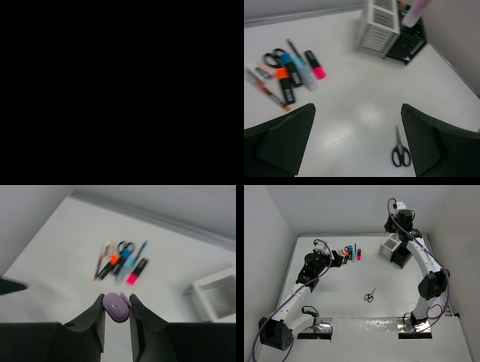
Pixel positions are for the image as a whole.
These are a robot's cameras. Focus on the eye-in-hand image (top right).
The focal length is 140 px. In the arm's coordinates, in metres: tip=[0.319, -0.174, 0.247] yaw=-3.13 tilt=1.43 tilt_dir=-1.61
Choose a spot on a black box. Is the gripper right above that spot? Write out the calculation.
Black box: pixel (407, 42)
Where the gripper would land: (329, 146)
Gap right in the picture ≈ 0.217 m
Gap up in the picture ≈ 0.328 m
Picture right, in the arm's axes = (cos(yaw), sin(yaw)) = (cos(-3.13), sin(-3.13)) = (-1.000, -0.012)
Picture up, in the arm's axes = (-sin(yaw), cos(yaw)) = (0.012, -1.000)
Move = gap right × picture right + gap up × picture up = 0.217 × (-1.000, -0.012) + 0.328 × (0.012, -1.000) = (-0.213, -0.331) m
Target = tip + move = (0.319, -0.174) + (-0.213, -0.331) = (0.106, -0.505) m
Distance to move = √((-0.213)² + (-0.331)²) = 0.394 m
Lined up (within 0.02 m)? 0.394 ≥ 0.02, so no
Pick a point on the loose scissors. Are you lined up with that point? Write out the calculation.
Loose scissors: pixel (400, 153)
Where the gripper would land: (329, 146)
Gap right in the picture ≈ 0.201 m
Gap up in the picture ≈ -0.010 m
Picture right, in the arm's axes = (cos(yaw), sin(yaw)) = (cos(-3.13), sin(-3.13)) = (-1.000, -0.012)
Picture up, in the arm's axes = (-sin(yaw), cos(yaw)) = (0.012, -1.000)
Move = gap right × picture right + gap up × picture up = 0.201 × (-1.000, -0.012) + (-0.010) × (0.012, -1.000) = (-0.201, 0.008) m
Target = tip + move = (0.319, -0.174) + (-0.201, 0.008) = (0.118, -0.166) m
Distance to move = √((-0.201)² + 0.008²) = 0.201 m
Lined up (within 0.02 m)? 0.201 ≥ 0.02, so no
